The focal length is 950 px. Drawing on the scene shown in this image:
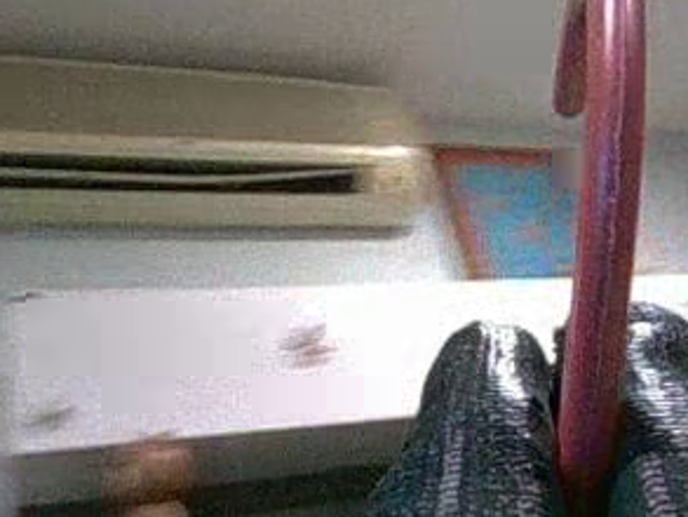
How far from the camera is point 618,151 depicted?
6.8 cm

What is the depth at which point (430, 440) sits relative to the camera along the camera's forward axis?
7.0cm

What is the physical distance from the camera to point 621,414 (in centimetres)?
7.1

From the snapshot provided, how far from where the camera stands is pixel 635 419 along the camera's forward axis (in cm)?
7.1

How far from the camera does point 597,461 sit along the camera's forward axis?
0.228 feet

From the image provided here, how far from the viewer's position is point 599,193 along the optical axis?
7.0cm

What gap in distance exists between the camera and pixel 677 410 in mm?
70

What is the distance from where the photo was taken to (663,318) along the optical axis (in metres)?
0.085
